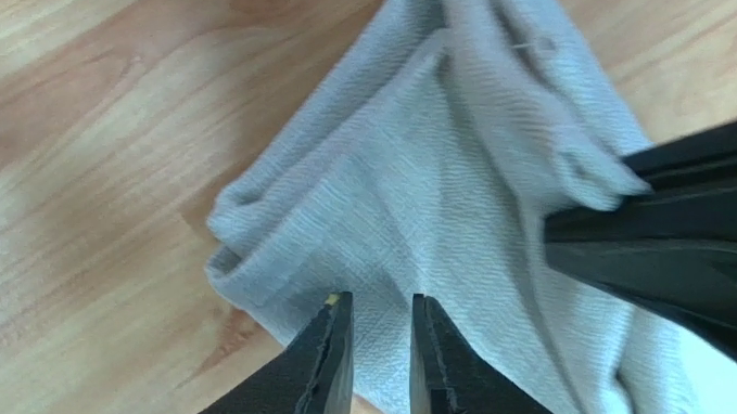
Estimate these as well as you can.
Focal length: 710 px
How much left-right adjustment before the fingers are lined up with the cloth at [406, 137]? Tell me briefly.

Estimate: 0.2 in to the right.

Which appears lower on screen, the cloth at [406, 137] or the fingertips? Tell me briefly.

In the frame, the fingertips appear lower than the cloth at [406, 137].

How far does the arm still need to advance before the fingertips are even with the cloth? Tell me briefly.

Roughly 1.3 in ahead of the tips.

